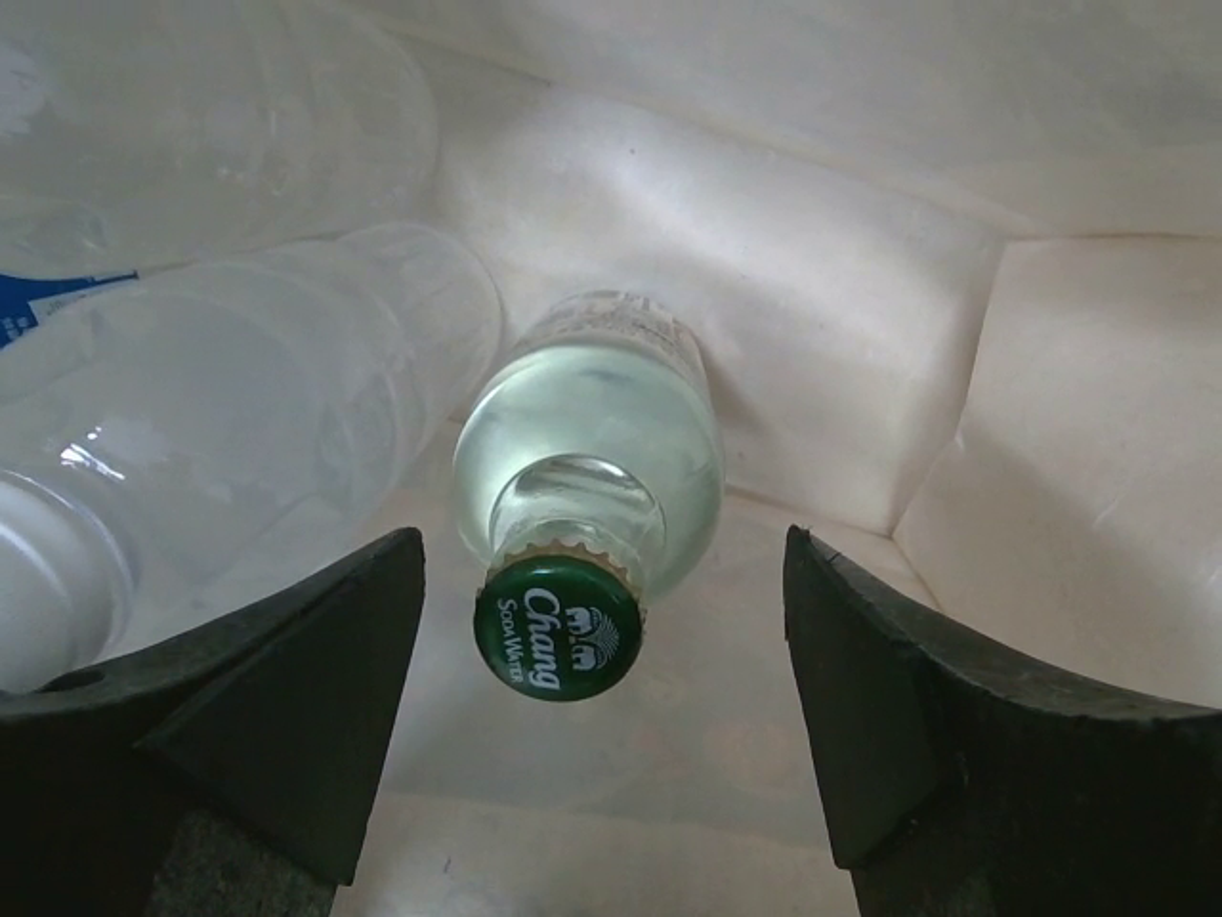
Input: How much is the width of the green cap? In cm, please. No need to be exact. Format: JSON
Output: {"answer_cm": 3}
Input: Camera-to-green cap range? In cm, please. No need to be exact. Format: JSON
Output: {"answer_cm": 12}
